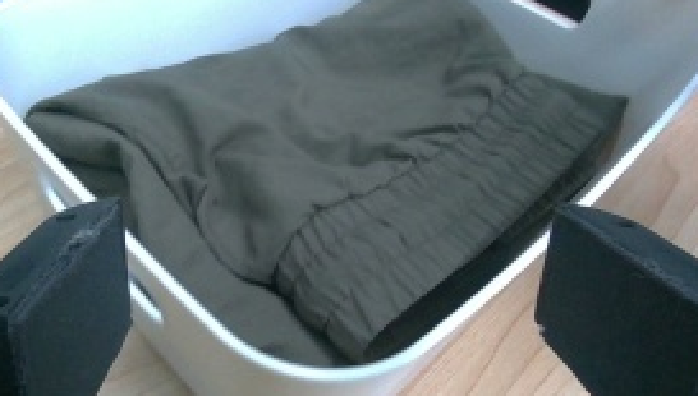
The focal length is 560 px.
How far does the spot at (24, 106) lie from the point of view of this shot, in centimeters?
21.0 centimeters
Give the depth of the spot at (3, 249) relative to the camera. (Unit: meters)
0.233 meters
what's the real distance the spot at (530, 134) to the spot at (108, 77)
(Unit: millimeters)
197 millimeters
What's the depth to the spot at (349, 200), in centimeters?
21.7 centimeters
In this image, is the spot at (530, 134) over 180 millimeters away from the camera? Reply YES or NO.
YES
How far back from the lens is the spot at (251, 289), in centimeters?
19.8 centimeters
